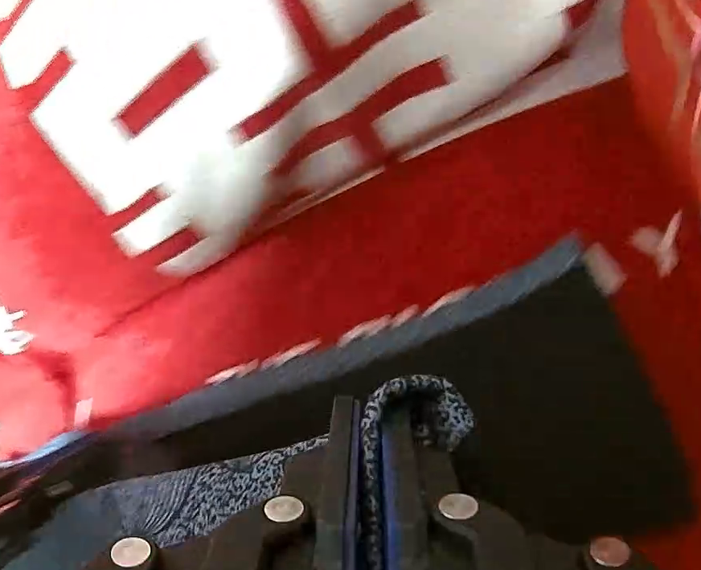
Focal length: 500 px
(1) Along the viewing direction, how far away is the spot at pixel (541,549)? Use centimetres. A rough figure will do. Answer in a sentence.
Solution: The camera is separated from the spot at pixel (541,549) by 7 centimetres.
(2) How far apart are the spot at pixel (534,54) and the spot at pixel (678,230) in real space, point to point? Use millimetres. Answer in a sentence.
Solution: The spot at pixel (534,54) and the spot at pixel (678,230) sit about 123 millimetres from each other.
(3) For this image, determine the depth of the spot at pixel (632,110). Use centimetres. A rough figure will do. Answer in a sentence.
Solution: The spot at pixel (632,110) lies at roughly 24 centimetres from the camera.
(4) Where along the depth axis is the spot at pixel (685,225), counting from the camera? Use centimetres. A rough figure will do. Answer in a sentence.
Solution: In this image, the depth of the spot at pixel (685,225) is roughly 21 centimetres.
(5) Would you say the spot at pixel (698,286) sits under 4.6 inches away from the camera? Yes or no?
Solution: No.
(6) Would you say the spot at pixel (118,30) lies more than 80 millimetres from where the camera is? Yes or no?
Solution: Yes.
